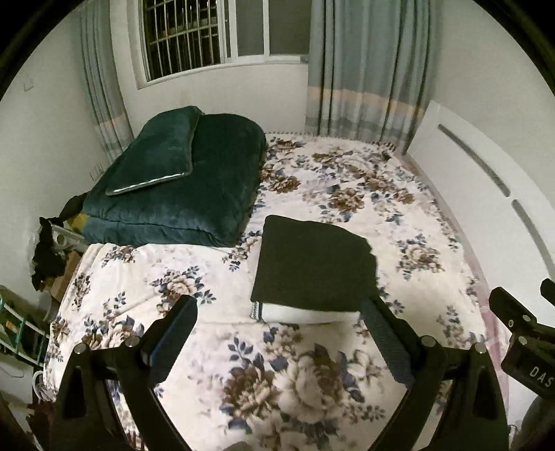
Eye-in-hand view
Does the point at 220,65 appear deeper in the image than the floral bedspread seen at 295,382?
Yes
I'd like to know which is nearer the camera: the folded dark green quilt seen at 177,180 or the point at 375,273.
The point at 375,273, by the look of it.
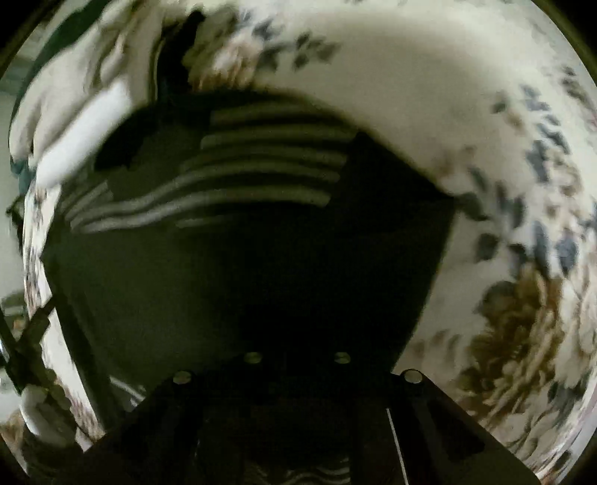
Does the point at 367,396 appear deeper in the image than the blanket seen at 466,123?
No
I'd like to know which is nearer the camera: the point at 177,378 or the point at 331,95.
The point at 177,378, by the look of it.
